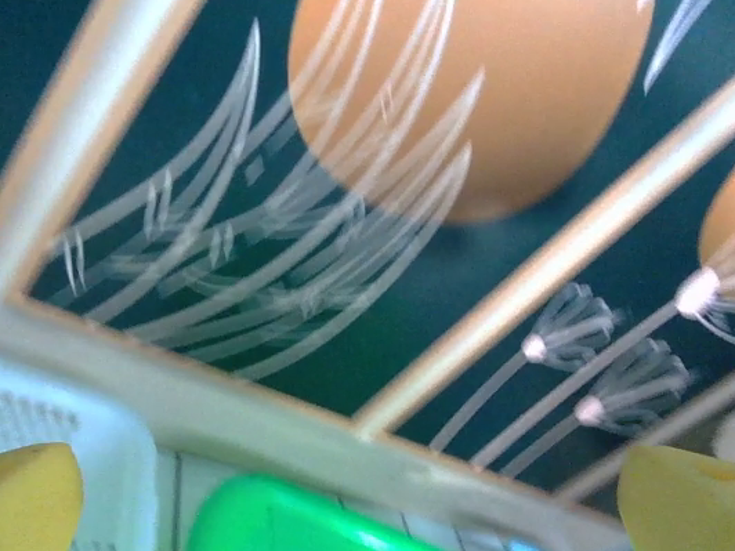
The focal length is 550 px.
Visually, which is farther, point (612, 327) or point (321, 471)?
point (321, 471)

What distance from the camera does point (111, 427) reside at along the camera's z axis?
0.359 metres

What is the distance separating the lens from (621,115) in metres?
0.383

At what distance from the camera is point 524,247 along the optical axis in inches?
17.29

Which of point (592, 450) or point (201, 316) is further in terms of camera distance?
point (592, 450)

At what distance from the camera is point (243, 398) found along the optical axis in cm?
47.4

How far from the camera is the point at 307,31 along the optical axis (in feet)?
0.990

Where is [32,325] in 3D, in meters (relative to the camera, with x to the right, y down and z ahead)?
(-0.240, 0.036, 0.377)

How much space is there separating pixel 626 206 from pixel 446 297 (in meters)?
0.156

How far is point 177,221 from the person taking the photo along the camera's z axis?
0.357m

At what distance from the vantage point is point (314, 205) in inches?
14.68

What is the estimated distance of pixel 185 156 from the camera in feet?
1.084

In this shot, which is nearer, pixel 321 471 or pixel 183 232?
pixel 183 232

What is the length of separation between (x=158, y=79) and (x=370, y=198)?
0.155 meters

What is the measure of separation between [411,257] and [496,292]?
9.1 cm

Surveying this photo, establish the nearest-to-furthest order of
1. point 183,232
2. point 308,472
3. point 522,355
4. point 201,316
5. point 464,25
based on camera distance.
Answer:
point 464,25 → point 183,232 → point 201,316 → point 522,355 → point 308,472

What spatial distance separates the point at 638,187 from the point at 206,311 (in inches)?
13.51

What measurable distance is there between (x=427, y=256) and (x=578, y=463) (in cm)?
41.5

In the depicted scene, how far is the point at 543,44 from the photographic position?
1.109 feet

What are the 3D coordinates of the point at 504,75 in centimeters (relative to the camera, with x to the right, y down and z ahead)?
(8.6, -12.6, 34.5)

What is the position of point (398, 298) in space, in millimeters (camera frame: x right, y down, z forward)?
(25, 19, 444)

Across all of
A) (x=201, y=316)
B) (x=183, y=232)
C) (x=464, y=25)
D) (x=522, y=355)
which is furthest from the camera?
(x=522, y=355)

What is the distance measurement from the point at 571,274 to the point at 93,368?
1.300 feet
